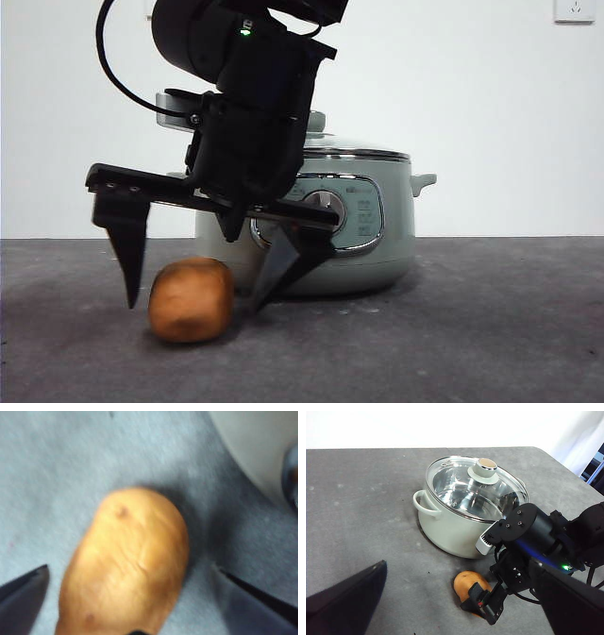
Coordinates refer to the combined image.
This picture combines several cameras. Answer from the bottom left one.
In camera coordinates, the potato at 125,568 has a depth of 101 mm.
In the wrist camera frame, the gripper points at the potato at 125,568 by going up.
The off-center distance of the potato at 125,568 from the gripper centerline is 4 mm to the left.
